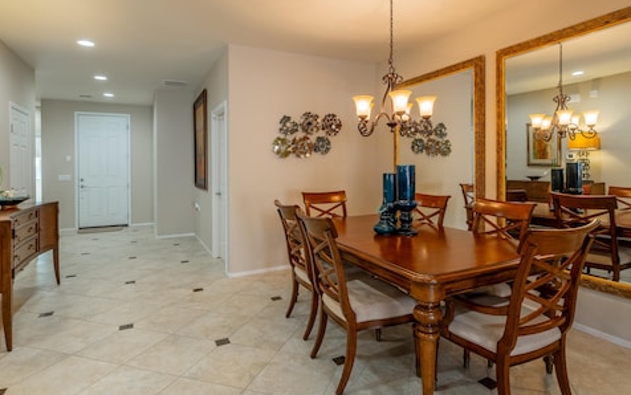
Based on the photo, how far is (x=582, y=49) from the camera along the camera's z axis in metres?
2.63

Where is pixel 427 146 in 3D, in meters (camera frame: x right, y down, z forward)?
(1.25, -0.57, 4.04)

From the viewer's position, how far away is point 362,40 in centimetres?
388

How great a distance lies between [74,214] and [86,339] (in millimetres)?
5652

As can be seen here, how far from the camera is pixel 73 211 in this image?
24.3 feet

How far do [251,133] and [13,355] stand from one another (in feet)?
8.90

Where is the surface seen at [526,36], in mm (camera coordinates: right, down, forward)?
(1743, -1327, 2924)

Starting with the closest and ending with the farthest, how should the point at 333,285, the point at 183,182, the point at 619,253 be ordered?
1. the point at 333,285
2. the point at 619,253
3. the point at 183,182

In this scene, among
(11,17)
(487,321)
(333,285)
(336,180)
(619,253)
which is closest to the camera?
(487,321)

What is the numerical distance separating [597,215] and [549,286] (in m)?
0.90

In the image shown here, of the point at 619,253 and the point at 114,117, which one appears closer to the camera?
the point at 619,253

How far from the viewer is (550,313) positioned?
1.81 metres

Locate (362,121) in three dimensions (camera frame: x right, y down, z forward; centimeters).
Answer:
(39, -63, 300)

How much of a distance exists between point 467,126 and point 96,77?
5257mm

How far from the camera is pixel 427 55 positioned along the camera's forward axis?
3948 millimetres

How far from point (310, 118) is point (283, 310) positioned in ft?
7.57

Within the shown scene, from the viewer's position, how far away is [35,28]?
11.8 feet

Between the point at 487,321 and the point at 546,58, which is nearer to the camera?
the point at 487,321

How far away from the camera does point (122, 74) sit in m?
5.35

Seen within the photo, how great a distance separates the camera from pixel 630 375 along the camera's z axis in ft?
6.89

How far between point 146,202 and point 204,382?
6.52m

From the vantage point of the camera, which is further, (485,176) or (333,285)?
(485,176)

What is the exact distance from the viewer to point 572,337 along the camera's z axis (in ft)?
8.49
